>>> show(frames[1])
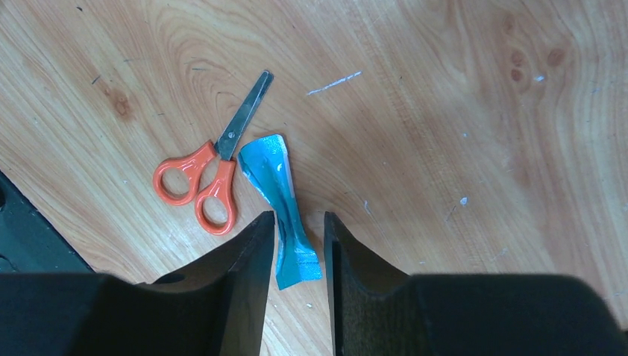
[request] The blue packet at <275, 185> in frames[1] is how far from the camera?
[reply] about 0.144 m
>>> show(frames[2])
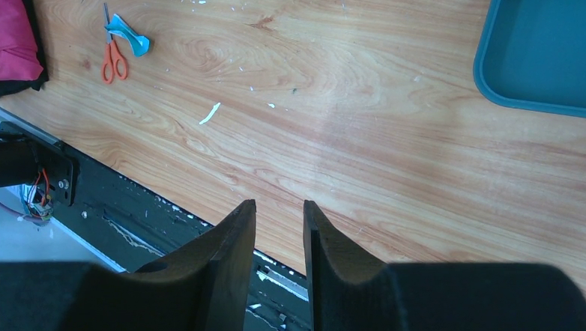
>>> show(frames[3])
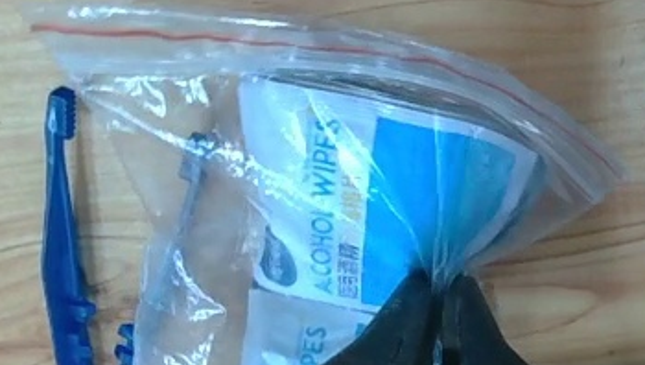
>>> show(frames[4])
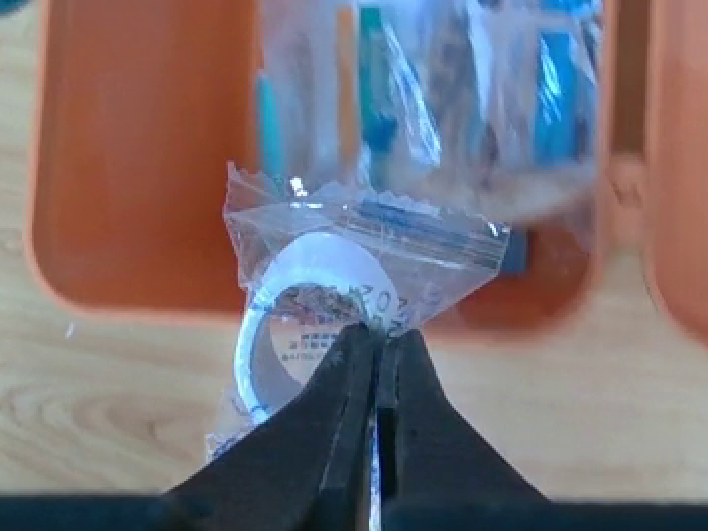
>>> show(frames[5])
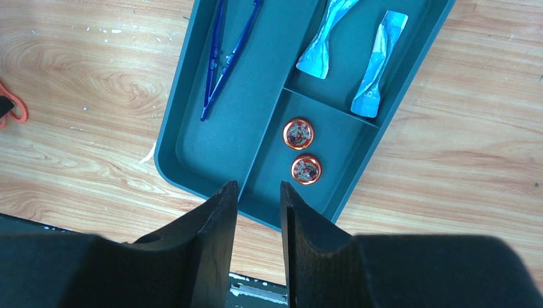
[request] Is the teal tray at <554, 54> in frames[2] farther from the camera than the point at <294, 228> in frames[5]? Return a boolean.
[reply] true
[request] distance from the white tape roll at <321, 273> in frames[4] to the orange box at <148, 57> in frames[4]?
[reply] about 0.170 m
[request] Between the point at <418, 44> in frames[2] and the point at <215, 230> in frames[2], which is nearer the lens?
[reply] the point at <215, 230> in frames[2]
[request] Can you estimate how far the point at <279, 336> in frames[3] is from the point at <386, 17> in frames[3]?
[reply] about 0.068 m
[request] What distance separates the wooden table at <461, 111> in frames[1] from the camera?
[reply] about 0.116 m
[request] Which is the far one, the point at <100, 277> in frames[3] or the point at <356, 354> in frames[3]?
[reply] the point at <100, 277> in frames[3]
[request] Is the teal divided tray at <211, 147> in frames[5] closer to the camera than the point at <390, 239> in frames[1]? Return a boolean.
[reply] false
